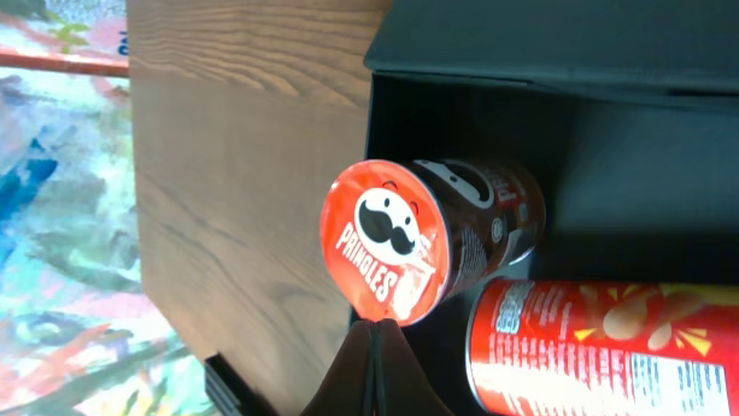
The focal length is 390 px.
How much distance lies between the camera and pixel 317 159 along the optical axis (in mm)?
350

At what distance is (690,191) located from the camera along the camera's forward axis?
0.17m

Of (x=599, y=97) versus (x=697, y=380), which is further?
(x=599, y=97)

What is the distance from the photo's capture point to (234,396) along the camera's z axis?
50.4 cm

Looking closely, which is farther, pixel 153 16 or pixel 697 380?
pixel 153 16

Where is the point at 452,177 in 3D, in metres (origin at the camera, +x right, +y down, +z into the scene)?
(0.035, -0.013, 0.166)

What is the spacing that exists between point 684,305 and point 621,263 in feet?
0.19

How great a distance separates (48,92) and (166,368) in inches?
33.62

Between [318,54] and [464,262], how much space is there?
9.60 inches

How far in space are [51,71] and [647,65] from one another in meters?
1.05

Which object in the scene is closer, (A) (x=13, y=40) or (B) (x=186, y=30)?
(B) (x=186, y=30)

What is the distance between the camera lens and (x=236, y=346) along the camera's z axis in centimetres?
52.5

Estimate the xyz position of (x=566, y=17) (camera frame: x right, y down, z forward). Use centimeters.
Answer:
(6.6, -6.4, 13.1)

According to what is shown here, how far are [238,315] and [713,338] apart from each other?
485 millimetres

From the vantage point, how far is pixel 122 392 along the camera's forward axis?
1.16 m

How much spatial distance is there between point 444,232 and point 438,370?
6.58 inches

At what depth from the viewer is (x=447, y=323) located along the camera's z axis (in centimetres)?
26.6

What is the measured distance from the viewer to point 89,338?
40.82 inches

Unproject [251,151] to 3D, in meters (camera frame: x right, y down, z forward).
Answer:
(-0.129, -0.062, 0.428)

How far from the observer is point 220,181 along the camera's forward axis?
19.38 inches

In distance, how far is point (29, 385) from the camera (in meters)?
0.98

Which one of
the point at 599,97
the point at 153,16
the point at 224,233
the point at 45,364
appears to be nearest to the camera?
the point at 599,97

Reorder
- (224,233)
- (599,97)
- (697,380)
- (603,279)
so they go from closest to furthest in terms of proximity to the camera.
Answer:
(697,380), (599,97), (603,279), (224,233)
